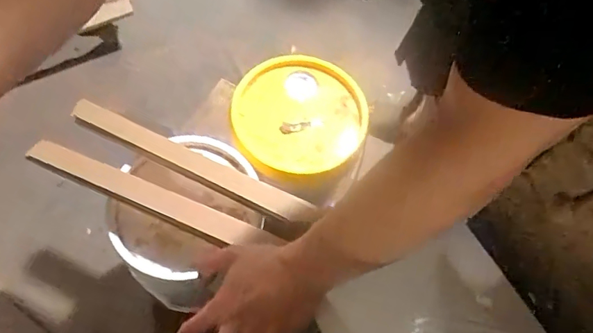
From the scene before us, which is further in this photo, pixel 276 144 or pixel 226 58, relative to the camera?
pixel 226 58

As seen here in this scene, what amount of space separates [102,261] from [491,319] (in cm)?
101.8

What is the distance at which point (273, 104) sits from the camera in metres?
1.058

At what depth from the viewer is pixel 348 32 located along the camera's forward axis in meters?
1.615

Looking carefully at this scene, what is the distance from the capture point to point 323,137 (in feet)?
3.420

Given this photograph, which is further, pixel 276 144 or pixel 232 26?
pixel 232 26

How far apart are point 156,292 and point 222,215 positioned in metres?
0.270

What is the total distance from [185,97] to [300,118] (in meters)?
0.584

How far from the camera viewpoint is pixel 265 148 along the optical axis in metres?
1.020

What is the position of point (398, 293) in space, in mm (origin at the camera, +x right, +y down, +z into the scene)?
(105, 131, 496)

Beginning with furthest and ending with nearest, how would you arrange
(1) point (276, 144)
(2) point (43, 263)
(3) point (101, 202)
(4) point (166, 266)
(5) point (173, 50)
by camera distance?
1. (5) point (173, 50)
2. (3) point (101, 202)
3. (2) point (43, 263)
4. (1) point (276, 144)
5. (4) point (166, 266)

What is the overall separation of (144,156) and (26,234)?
15.86 inches

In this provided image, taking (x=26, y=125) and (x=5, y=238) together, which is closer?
(x=5, y=238)

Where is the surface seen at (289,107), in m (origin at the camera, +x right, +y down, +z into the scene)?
(-0.015, -0.131, 1.062)

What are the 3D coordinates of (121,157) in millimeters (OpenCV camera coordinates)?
(-352, -17, 969)

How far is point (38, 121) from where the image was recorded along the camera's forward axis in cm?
128.7

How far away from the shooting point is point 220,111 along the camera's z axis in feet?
4.938

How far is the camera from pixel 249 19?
154.8cm

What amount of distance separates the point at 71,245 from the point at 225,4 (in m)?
0.865

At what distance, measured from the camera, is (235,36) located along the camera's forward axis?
154.8cm

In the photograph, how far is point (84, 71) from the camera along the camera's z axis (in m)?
1.416

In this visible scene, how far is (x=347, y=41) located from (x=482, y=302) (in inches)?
49.83

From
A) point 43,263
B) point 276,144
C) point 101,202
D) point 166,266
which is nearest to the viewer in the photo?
point 166,266
